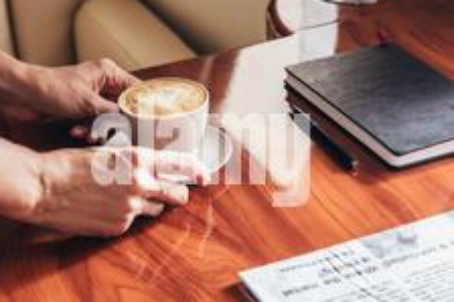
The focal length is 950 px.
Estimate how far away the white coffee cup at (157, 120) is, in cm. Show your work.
Edges: (117, 104), (210, 104)
Physical span ≈ 10.2 cm
Span in pixels = 210 − 117 = 93 px
Distance = focal length × physical span ÷ span in pixels = 950 × 10.2 ÷ 93 = 104.2 cm
